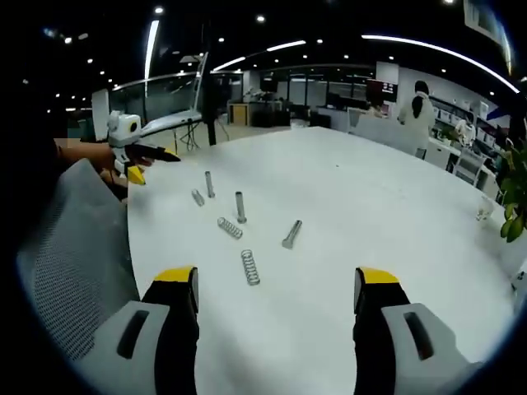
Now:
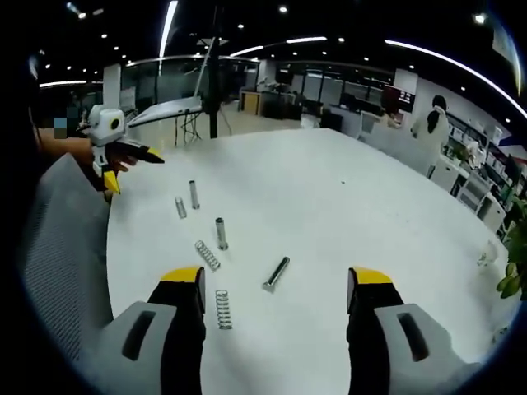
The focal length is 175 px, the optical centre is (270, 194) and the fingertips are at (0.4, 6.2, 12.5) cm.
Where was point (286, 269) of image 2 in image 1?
[300, 229]
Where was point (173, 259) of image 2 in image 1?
[197, 239]
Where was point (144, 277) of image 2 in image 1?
[171, 259]
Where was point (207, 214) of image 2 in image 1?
[224, 198]
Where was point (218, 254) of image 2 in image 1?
[239, 226]
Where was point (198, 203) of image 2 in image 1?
[214, 192]
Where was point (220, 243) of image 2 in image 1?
[239, 218]
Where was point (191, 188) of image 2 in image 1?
[207, 179]
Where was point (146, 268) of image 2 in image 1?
[173, 251]
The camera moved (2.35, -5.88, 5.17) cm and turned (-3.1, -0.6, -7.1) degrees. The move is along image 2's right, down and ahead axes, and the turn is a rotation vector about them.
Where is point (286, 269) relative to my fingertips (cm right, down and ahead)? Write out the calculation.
Match in image 1: (300, 229)
Lens distortion: too large to triangulate
Depth ≈ 23.8 cm
Right of the camera ≈ 2.4 cm
Down from the camera ≈ 11.0 cm
From the fingertips = (right, down, depth) − fingertips = (2.4, 11.0, 23.8) − (0.4, 6.2, 12.5) = (2.0, 4.8, 11.3) cm
Would the fingertips close on that exact spot? no
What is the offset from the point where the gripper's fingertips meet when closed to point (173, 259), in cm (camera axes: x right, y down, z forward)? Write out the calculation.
Match in image 1: (197, 239)
Lens distortion: too large to triangulate
Depth ≈ 22.3 cm
Right of the camera ≈ -14.8 cm
Down from the camera ≈ 9.9 cm
From the fingertips = (right, down, depth) − fingertips = (-14.8, 9.9, 22.3) − (0.4, 6.2, 12.5) = (-15.2, 3.7, 9.8) cm
Would the fingertips close on that exact spot? no
